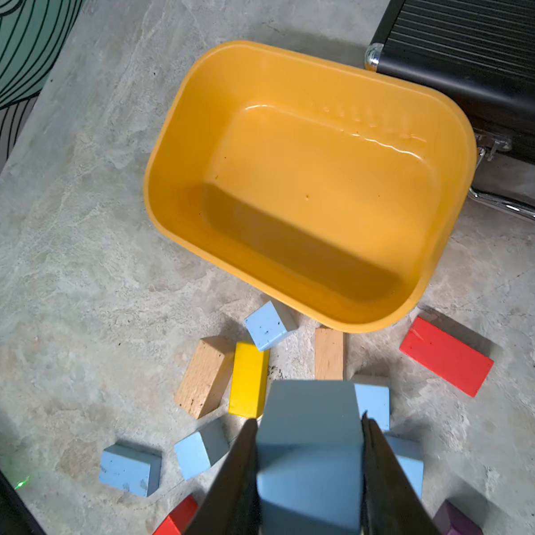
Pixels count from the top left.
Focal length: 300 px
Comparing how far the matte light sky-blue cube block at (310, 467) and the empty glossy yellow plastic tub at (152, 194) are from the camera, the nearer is the matte light sky-blue cube block.
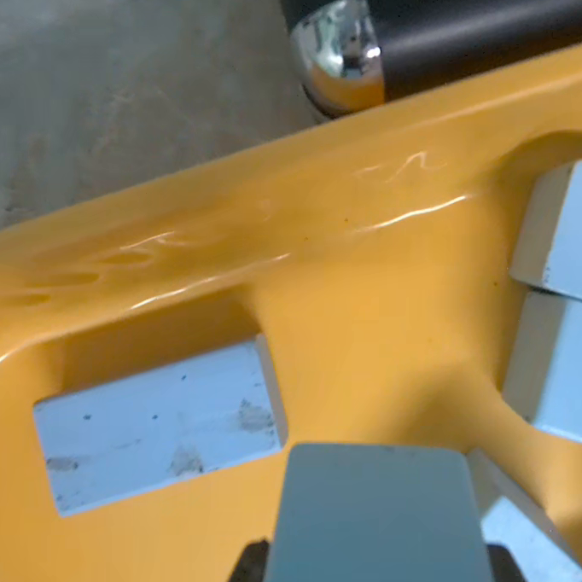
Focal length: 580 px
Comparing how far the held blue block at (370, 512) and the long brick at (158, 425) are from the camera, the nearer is the held blue block.
